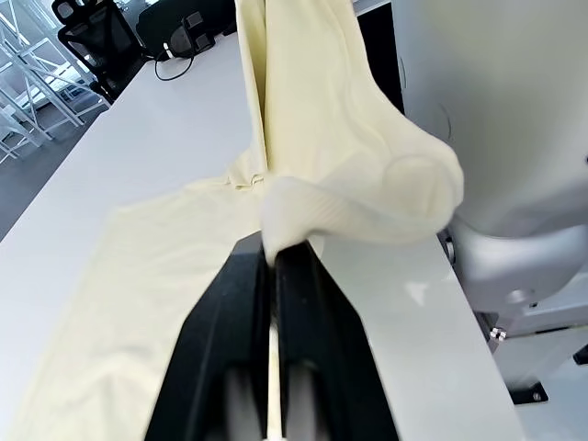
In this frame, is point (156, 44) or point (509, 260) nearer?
point (509, 260)

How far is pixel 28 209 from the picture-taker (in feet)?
1.897

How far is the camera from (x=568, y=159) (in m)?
0.104

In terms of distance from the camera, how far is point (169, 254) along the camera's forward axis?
1.042 ft

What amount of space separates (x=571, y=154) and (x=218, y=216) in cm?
30.2

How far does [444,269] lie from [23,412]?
376 millimetres

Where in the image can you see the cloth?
(349, 185)

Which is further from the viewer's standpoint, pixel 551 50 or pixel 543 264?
pixel 543 264

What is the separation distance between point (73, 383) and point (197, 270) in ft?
0.465

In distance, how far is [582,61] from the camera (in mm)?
86

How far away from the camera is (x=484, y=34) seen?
0.372ft

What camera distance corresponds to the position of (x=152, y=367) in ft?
0.745

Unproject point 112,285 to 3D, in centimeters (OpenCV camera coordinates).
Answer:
(-20.4, 6.0, 31.5)

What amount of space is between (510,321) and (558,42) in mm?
278

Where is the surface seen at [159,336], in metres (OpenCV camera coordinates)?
(-0.118, 0.091, 0.245)

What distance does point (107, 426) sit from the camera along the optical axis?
20.7 centimetres

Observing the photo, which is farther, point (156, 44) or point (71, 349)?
point (156, 44)

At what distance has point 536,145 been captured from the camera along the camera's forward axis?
0.111 meters
